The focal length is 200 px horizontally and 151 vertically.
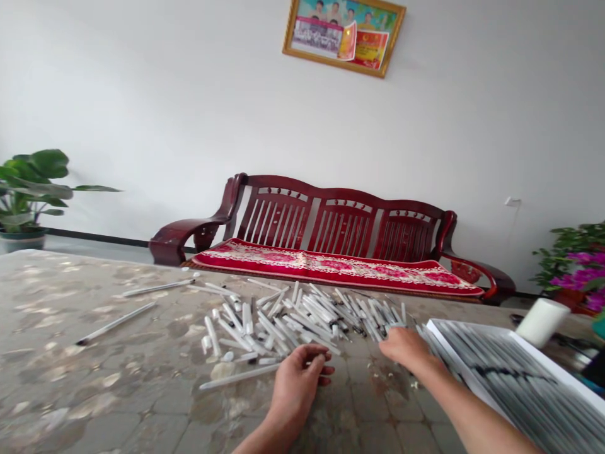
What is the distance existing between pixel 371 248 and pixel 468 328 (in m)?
0.967

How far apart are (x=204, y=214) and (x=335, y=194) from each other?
994 mm

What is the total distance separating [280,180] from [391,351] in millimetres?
1397

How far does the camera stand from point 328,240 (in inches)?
57.29

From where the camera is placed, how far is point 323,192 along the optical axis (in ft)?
4.671

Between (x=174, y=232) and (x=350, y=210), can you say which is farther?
(x=350, y=210)

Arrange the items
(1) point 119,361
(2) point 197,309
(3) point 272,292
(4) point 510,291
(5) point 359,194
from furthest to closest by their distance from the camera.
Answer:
1. (5) point 359,194
2. (4) point 510,291
3. (3) point 272,292
4. (2) point 197,309
5. (1) point 119,361

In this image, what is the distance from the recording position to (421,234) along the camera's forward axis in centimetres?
148.2

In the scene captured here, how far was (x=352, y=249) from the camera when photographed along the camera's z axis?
1.461m

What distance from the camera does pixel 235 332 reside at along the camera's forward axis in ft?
1.430

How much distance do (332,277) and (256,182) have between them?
1.026 m

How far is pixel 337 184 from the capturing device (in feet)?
5.157

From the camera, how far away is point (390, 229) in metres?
1.458

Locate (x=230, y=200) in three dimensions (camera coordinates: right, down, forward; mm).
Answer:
(-480, -243, 1443)

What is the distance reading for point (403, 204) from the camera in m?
1.449

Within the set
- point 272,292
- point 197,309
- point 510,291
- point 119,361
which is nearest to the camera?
point 119,361

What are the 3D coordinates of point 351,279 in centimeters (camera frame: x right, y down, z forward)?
(25.4, 34.7, 98.3)

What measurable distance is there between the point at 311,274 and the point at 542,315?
0.801 metres

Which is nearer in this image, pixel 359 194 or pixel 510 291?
pixel 510 291

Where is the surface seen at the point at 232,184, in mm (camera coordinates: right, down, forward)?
(-455, -380, 1407)

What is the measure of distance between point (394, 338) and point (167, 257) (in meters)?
0.963

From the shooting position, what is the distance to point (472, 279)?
3.714 feet
